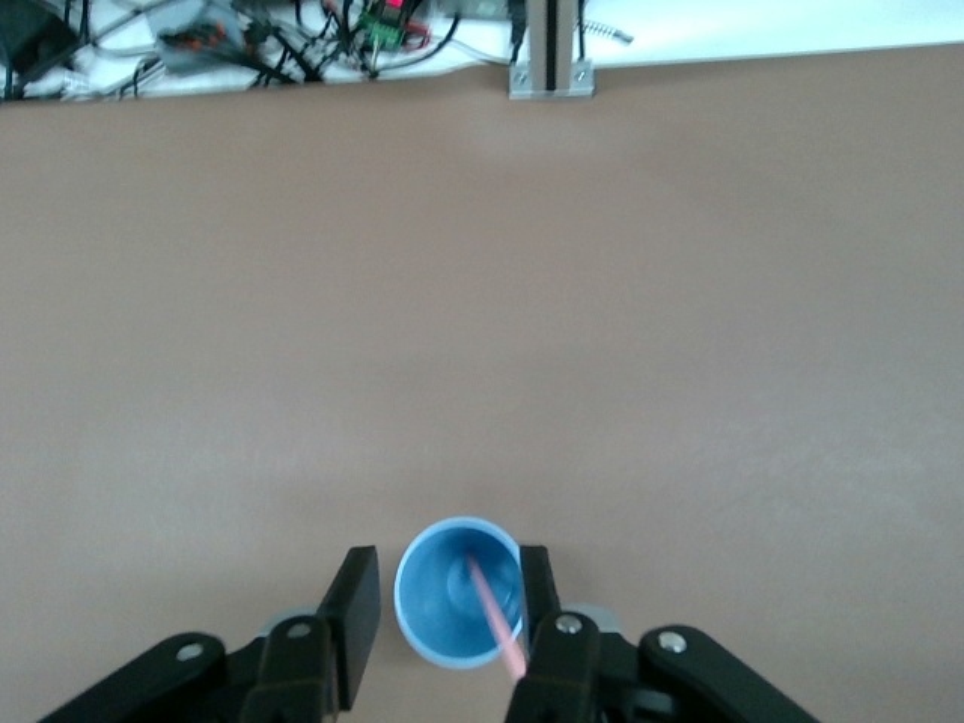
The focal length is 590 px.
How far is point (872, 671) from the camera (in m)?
0.39
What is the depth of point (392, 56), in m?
0.58
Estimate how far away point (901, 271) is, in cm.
47.0
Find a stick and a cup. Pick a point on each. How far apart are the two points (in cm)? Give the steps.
Stick: at (491, 609), depth ~ 36.9 cm
Cup: at (436, 603), depth ~ 38.3 cm
Gap across the image ~ 3.7 cm
Depth gap = 38.3 - 36.9 = 1.4 cm
Straight-line distance = sqrt(gap across the image**2 + depth gap**2) = sqrt(3.7**2 + 1.4**2) = 4.0 cm
